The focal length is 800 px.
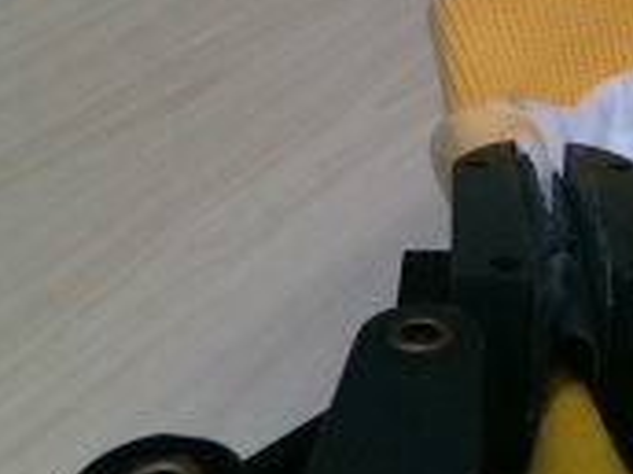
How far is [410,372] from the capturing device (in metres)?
0.07

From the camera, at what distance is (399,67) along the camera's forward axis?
30.8 centimetres

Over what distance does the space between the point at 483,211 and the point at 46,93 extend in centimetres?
27.6

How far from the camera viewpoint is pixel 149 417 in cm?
25.3

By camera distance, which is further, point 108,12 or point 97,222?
point 108,12

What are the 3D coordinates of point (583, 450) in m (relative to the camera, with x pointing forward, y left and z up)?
(0.072, -0.025, -0.020)

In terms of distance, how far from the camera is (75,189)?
0.992 feet

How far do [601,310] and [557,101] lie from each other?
4.2cm

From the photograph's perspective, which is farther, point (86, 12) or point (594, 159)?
point (86, 12)

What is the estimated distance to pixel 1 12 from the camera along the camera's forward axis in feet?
1.18

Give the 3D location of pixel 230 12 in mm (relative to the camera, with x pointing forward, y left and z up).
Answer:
(338, 35, 93)

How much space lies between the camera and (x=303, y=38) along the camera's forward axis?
0.32m

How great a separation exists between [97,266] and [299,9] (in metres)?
0.13

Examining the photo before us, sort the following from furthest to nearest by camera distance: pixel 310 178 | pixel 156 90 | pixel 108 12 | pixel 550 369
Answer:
pixel 108 12, pixel 156 90, pixel 310 178, pixel 550 369

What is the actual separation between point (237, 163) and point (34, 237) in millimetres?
71

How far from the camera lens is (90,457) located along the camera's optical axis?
250mm

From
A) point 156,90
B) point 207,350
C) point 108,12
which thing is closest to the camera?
point 207,350

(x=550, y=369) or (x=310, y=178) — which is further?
(x=310, y=178)

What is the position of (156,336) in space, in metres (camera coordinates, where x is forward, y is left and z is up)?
(0.266, 0.048, -0.030)

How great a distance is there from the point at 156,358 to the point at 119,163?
0.08 metres

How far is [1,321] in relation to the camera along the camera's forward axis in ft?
0.91

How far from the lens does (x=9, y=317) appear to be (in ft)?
0.91

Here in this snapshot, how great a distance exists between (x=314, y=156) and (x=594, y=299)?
0.22 metres
